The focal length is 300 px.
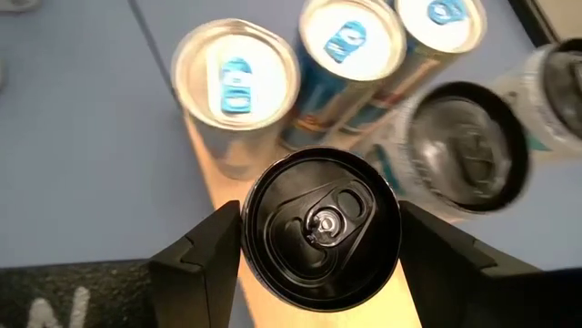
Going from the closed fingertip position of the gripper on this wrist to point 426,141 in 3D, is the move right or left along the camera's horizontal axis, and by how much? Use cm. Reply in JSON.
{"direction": "right", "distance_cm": 4.6}

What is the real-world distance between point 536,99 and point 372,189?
9.6cm

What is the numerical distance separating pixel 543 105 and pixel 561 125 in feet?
0.040

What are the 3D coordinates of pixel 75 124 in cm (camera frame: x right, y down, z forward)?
(-20.9, -4.0, 27.7)

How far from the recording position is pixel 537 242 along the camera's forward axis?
13.04 inches

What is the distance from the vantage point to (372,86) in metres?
0.156

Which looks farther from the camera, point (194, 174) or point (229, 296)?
point (194, 174)

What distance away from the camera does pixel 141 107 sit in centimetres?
29.7

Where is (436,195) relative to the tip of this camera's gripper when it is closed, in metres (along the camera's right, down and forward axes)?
(0.049, -0.006, 0.015)

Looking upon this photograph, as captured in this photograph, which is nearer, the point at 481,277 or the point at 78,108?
the point at 481,277

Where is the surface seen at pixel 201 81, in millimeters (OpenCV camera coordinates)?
(-40, -36, 126)

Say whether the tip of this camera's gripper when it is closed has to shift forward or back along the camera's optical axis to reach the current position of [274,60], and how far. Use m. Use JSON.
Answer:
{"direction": "forward", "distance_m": 0.034}

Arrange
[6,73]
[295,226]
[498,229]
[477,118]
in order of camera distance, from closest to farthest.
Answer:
[295,226] → [477,118] → [6,73] → [498,229]

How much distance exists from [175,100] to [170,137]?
40 millimetres

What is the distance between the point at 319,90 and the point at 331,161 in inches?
2.22

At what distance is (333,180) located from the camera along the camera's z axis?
11.6 centimetres

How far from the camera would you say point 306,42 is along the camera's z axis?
0.146 metres

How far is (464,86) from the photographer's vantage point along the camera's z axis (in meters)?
0.135

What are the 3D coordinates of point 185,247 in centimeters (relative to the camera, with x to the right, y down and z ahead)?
(-2.6, 1.9, 6.9)

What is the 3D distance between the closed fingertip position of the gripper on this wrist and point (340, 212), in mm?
8

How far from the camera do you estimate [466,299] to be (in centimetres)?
6.6

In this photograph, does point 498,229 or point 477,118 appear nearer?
point 477,118

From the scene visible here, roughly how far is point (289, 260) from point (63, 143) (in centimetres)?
27.5

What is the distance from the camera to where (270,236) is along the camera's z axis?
0.353 ft

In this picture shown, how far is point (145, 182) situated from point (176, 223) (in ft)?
0.162

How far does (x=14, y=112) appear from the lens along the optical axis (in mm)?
268

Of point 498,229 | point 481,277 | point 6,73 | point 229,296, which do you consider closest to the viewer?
point 481,277
